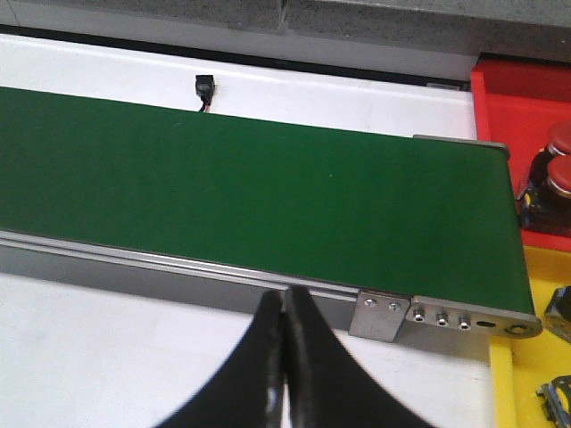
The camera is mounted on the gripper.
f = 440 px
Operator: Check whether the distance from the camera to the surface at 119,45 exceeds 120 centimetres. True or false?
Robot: False.
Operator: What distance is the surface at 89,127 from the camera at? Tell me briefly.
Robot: The camera is 37.9 centimetres from the surface at 89,127.
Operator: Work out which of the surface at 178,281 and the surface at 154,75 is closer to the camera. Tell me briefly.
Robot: The surface at 178,281 is closest.
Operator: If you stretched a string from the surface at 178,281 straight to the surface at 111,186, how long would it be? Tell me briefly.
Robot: Roughly 9.0 centimetres.
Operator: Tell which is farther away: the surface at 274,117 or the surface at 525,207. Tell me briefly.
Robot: The surface at 274,117.
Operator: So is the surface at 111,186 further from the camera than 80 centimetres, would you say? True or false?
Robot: False.
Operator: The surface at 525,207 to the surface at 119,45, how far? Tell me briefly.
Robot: roughly 51.0 centimetres
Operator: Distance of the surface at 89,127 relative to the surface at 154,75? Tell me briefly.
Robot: roughly 18.5 centimetres
